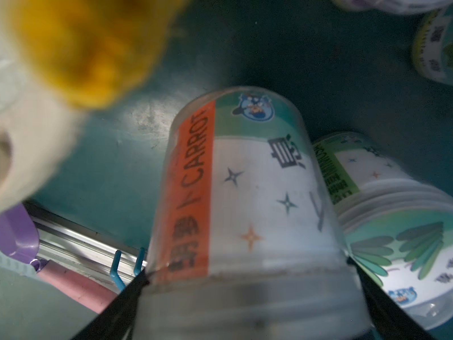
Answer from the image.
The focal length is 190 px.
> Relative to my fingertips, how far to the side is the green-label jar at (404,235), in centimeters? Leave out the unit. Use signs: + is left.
-7.5
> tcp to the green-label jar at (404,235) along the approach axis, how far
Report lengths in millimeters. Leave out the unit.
7
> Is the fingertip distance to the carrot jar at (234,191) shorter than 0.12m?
Yes.
